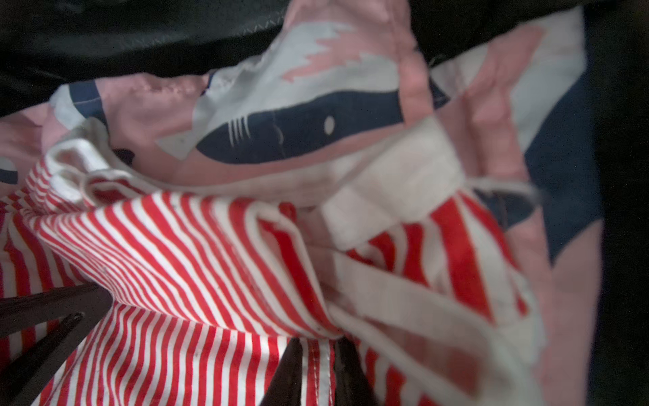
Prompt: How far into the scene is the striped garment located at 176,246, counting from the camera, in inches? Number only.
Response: 3.2

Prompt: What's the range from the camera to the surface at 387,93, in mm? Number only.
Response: 65

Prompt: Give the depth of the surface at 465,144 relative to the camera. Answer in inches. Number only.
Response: 2.5

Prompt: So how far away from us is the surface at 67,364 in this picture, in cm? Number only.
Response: 13.0

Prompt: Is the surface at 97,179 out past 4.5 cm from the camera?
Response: yes

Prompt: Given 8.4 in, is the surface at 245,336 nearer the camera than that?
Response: yes

